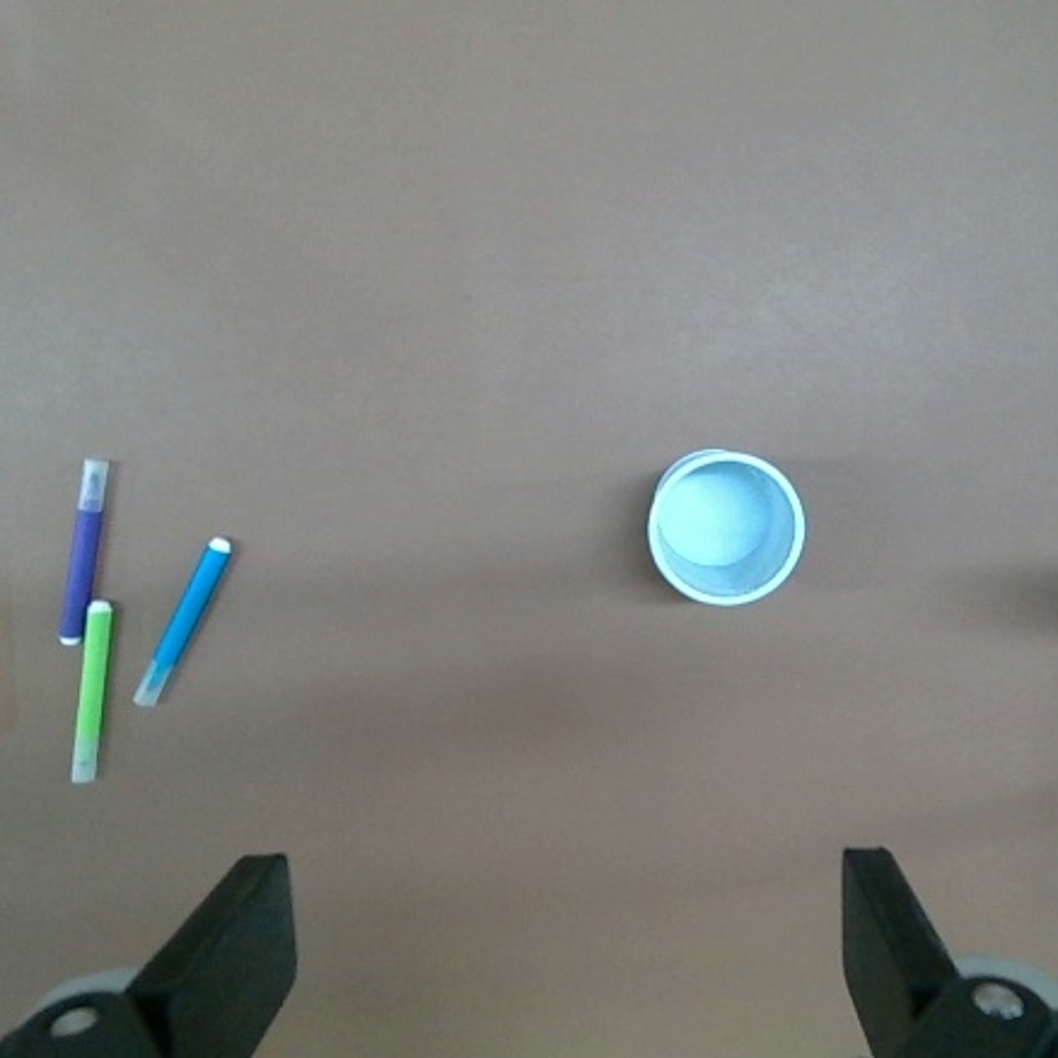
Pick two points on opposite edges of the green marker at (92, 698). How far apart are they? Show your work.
Actual size ≈ 13.7 cm
Edges: (84, 784), (102, 599)
Size in the image = √((102 - 84)² + (784 - 599)²) = 186 px
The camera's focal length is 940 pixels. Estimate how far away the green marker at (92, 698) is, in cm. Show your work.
Depth = focal length × actual size / size in the image = 940 × 13.7 / 186 = 69.2 cm
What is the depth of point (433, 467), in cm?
64.4
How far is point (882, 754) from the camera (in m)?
0.656
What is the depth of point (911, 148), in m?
0.612
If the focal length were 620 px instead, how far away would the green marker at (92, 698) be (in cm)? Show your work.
Depth = focal length × actual size / size in the image = 620 × 13.7 / 186 = 45.7 cm
